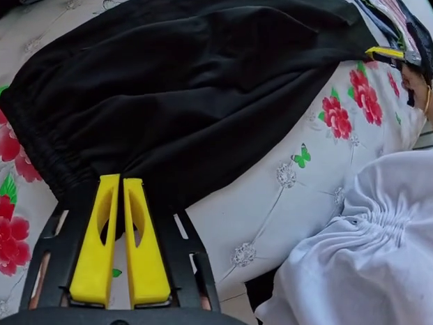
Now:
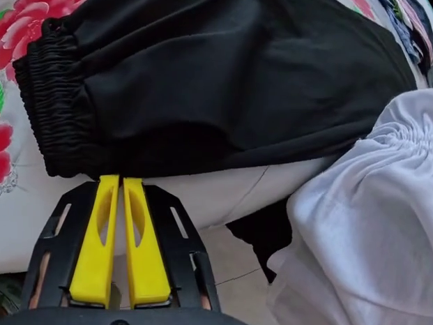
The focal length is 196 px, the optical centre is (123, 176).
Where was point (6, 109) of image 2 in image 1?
[20, 203]
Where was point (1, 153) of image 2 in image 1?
[21, 242]
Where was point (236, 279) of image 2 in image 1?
[230, 301]
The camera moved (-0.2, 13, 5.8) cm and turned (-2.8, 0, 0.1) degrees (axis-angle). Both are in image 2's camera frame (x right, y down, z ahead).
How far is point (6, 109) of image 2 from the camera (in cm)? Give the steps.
Match in image 1: (20, 203)
Lens distortion: too large to triangulate
Depth ≈ 24.9 cm
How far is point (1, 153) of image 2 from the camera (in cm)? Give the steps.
Match in image 1: (21, 242)
Lens distortion: too large to triangulate
Depth ≈ 24.5 cm
